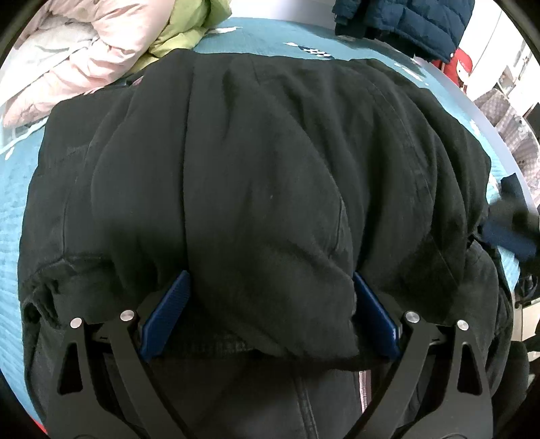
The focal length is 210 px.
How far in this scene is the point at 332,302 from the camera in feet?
0.254

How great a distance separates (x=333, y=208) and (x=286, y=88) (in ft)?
0.269

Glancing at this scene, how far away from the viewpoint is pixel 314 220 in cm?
8.5

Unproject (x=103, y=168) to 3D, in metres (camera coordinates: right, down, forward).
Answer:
(-0.095, -0.028, 0.088)

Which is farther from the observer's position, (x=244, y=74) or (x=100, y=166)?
(x=244, y=74)

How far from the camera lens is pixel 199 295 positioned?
0.097 m

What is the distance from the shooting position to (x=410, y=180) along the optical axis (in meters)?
0.102

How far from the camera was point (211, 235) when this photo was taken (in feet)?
0.302

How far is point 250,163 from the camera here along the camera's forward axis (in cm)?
9.3

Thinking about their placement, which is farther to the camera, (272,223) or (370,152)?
(370,152)

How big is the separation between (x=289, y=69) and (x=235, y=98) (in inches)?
2.18

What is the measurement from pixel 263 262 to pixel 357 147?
8.6 centimetres

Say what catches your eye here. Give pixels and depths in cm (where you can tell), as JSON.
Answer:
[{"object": "lime green jacket", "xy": [182, 30]}, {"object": "teal bedspread", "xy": [13, 189]}, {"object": "dark blue padded jacket", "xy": [408, 24]}, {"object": "large black fleece garment", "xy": [256, 176], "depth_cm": 9.1}]

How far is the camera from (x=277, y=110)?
0.098 m

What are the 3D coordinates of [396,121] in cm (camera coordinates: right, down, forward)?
(8.0, -6.2, 10.4)

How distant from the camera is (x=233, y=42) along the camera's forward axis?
0.377 meters

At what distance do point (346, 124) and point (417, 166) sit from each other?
5.3 centimetres
